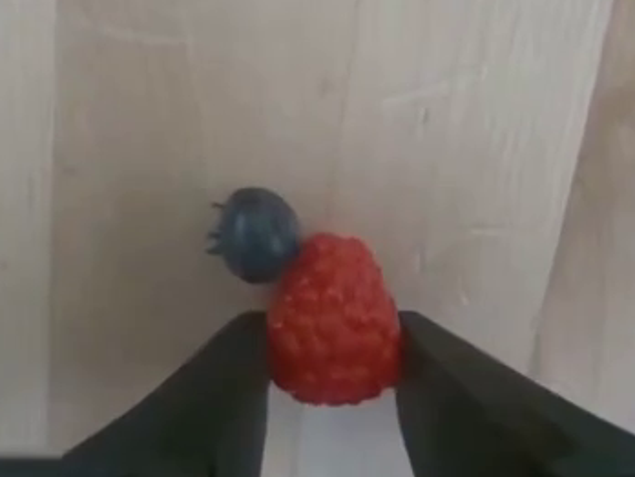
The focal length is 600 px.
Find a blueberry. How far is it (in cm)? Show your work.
Location: (261, 234)
Edges: (219, 203), (289, 261)
Span in the image = sqrt((289 - 219)^2 + (261 - 203)^2) = 91 px
Real span ≈ 1.5 cm
Distance = focal length * real span / span in the image = 600 * 1.5 / 91 = 9.9 cm
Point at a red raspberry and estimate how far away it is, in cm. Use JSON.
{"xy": [334, 317], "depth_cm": 9.3}
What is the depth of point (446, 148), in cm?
10.3
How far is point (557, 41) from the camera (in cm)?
10.2
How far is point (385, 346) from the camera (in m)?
0.095
